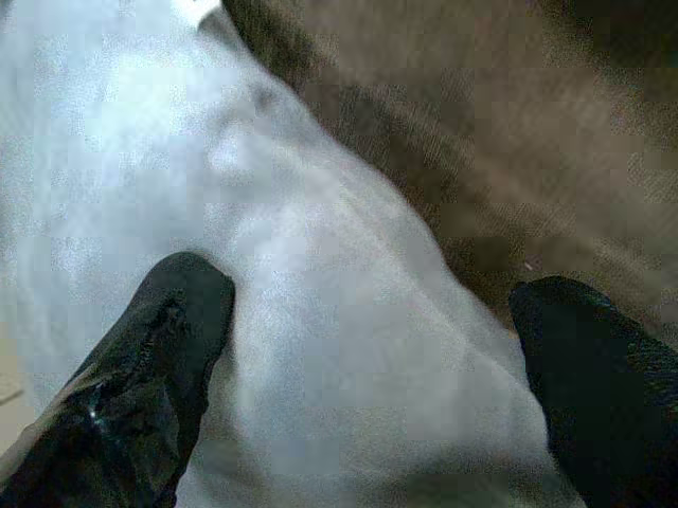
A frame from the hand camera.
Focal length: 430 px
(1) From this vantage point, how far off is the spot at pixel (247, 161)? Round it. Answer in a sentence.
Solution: In this image, the depth of the spot at pixel (247, 161) is roughly 10 centimetres.
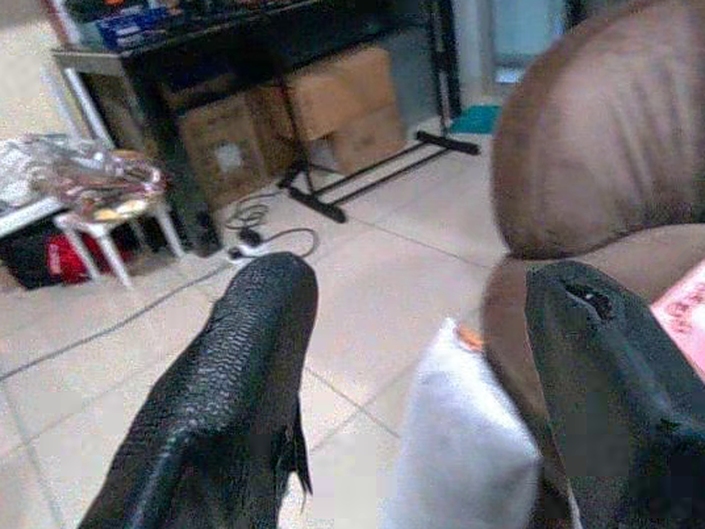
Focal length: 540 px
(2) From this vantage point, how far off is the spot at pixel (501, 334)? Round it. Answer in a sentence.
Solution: In this image, the depth of the spot at pixel (501, 334) is roughly 73 centimetres.
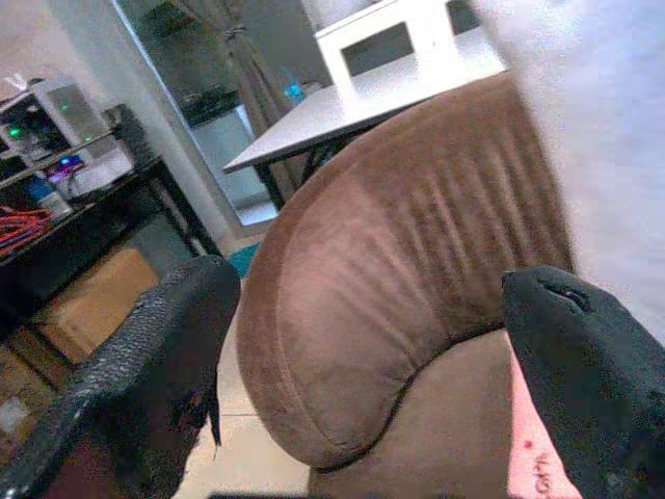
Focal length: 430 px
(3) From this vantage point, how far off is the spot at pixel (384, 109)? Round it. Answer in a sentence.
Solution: In this image, the depth of the spot at pixel (384, 109) is roughly 83 centimetres.
